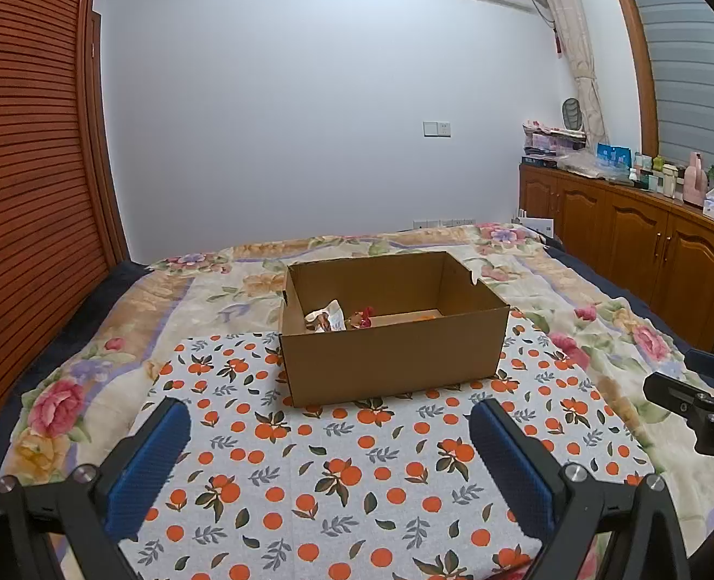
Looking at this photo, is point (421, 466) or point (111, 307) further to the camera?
point (111, 307)

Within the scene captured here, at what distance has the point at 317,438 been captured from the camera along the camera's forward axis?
1.275 ft

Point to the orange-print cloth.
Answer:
(335, 488)

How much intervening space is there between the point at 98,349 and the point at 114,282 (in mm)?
325

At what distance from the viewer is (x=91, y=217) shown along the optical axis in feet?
2.430

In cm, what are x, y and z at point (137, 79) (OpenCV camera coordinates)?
(-124.8, -127.2, 135.2)

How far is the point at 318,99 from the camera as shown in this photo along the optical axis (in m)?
1.641

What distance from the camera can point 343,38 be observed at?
4.925 ft

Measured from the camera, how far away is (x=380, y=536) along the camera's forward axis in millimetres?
262

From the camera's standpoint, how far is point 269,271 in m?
1.000

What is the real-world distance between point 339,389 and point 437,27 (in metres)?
2.111

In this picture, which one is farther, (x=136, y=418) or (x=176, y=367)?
(x=176, y=367)

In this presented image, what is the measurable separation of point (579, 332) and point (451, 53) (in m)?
1.826

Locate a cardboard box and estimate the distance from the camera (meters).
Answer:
(389, 363), 0.425 meters

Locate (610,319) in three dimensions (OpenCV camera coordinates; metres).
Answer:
(0.602, 0.060, 0.622)

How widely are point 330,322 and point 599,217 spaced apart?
1.511 m

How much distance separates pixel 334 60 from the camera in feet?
5.098

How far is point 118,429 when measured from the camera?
0.367 metres

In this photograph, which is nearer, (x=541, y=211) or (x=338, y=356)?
(x=338, y=356)
